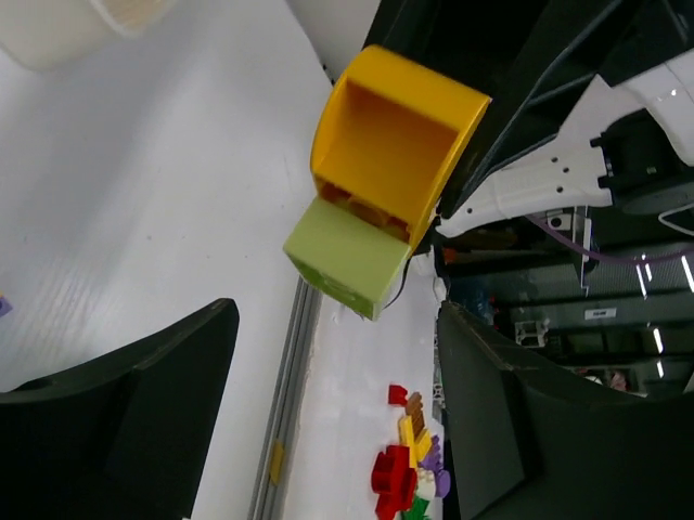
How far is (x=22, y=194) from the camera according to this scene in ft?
0.815

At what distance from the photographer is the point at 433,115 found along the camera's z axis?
0.097 m

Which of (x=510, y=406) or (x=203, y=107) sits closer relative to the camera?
(x=510, y=406)

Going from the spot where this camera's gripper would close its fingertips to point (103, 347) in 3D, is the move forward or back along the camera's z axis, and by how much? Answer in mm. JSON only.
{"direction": "forward", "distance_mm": 130}

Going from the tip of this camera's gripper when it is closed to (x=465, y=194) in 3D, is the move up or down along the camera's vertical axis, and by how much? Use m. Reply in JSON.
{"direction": "up", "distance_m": 0.037}

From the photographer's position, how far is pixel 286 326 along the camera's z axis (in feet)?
1.550

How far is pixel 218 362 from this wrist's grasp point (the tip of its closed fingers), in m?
0.041

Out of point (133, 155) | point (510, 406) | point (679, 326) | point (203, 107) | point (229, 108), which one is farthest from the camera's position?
point (679, 326)

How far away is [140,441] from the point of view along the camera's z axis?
0.279 ft

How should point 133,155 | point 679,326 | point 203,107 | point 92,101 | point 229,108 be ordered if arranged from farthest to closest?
point 679,326, point 229,108, point 203,107, point 133,155, point 92,101

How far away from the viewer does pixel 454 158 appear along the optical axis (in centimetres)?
10.1

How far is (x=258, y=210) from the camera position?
456mm

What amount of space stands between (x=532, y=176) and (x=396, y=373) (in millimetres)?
416

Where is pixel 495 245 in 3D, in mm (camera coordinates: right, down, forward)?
(1482, -187, 4262)

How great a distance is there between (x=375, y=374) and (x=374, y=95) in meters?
0.602

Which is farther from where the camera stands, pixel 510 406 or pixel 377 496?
pixel 377 496

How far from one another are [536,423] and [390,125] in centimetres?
7.3

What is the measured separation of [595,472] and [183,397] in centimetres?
8.9

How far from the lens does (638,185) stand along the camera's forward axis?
1.355 ft

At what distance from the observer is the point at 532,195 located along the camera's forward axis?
48.3 centimetres

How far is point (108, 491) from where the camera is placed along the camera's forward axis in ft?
0.251

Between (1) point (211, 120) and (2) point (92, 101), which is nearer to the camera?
(2) point (92, 101)

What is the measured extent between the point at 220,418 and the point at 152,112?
10.34 inches

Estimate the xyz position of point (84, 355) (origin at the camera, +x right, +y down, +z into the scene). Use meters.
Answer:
(-0.167, 0.058, 0.267)

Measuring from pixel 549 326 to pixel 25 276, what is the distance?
491.3 cm

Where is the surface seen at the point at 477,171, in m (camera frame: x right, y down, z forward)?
(0.036, -0.025, 0.117)

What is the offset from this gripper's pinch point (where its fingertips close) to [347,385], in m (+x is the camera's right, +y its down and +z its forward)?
(0.007, 0.147, 0.425)
